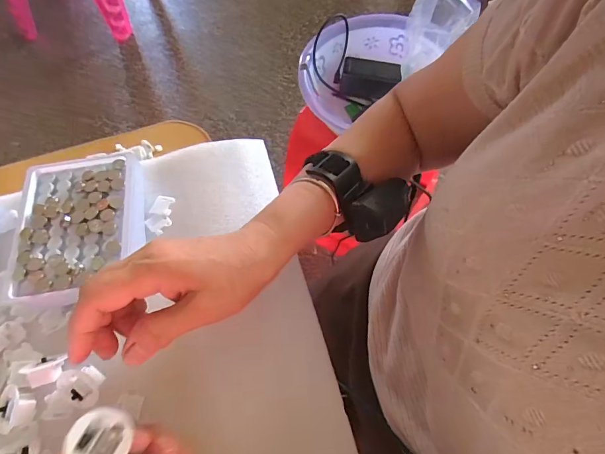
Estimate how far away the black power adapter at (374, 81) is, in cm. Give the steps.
Edge pixels: (342, 71), (401, 80)
Real span ≈ 11.7 cm
Apparent span = sqrt((401 - 342)^2 + (80 - 71)^2) = 60 px
Focal length ≈ 380 px
Distance = focal length * real span / apparent span = 380 * 11.7 / 60 = 74.1 cm
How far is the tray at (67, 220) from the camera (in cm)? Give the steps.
Edge pixels: (72, 160), (72, 303)
Real span ≈ 12.2 cm
Apparent span = 303 - 160 = 143 px
Distance = focal length * real span / apparent span = 380 * 12.2 / 143 = 32.4 cm
